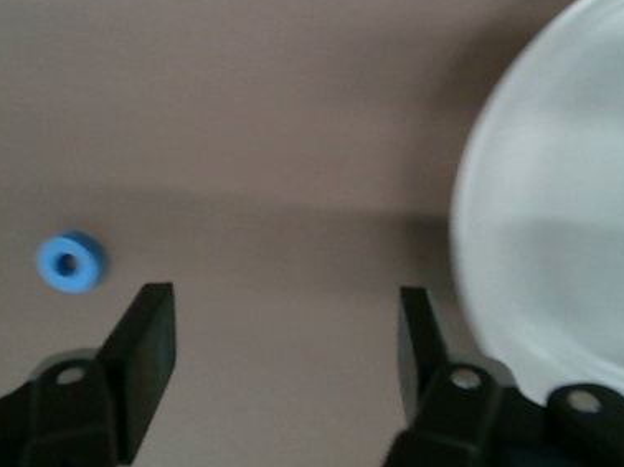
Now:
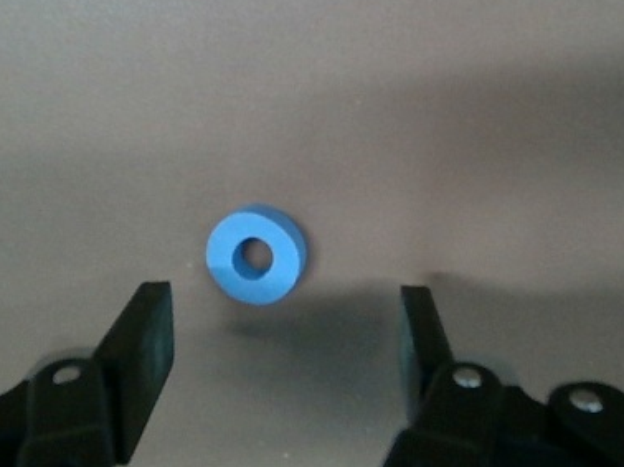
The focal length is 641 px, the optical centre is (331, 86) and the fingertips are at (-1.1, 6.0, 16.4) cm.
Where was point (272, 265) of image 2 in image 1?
[79, 269]
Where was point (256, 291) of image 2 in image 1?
[67, 284]
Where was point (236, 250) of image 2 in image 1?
[57, 258]
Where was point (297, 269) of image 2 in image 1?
[97, 271]
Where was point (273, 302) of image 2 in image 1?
[84, 292]
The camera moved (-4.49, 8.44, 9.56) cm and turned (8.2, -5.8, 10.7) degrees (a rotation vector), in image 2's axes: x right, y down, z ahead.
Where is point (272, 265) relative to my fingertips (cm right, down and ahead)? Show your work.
Match in image 1: (79, 269)
Lens distortion: small
With the camera's turn undone = (79, 269) rotated by (-8.2, 5.8, -10.7) degrees = (186, 405)
Parallax in y = 405 - 265 = 140 px
Pixels from centre = 405 - 86 = 319 px
Depth = (focal length · move down - pixels from centre · move ahead) / parallax = (641 · 8.44 - 319 · 9.56) / 140 = (5410.04 - 3049.64) / 140 = 2360.4 / 140 = 16.9 cm
Right of the camera = (x - centre x) · depth / focal length = (272 - 331) · 16.9 / 641 = -1.6 cm
Down from the camera = (y - centre y) · depth / focal length = (265 - 86) · 16.9 / 641 = 4.7 cm
From the fingertips = (right, down, depth) - fingertips = (-1.6, 4.7, 16.9) - (-1.1, 6.0, 16.4) = (-0.5, -1.3, 0.5) cm
If I closed now, would that point be between the fingertips? maybe
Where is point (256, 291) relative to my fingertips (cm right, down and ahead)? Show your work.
Match in image 1: (67, 284)
Lens distortion: small
With the camera's turn undone = (67, 284) rotated by (-8.2, 5.8, -10.7) degrees = (177, 423)
Parallax in y = 423 - 291 = 132 px
Pixels from centre = 423 - 86 = 337 px
Depth = (focal length · move down - pixels from centre · move ahead) / parallax = (641 · 8.44 - 337 · 9.56) / 132 = (5410.04 - 3221.72) / 132 = 2188.32 / 132 = 16.6 cm
Right of the camera = (x - centre x) · depth / focal length = (256 - 331) · 16.6 / 641 = -1.9 cm
Down from the camera = (y - centre y) · depth / focal length = (291 - 86) · 16.6 / 641 = 5.3 cm
From the fingertips = (right, down, depth) - fingertips = (-1.9, 5.3, 16.6) - (-1.1, 6.0, 16.4) = (-0.8, -0.7, 0.2) cm
If I closed now, would that point be between the fingertips? yes
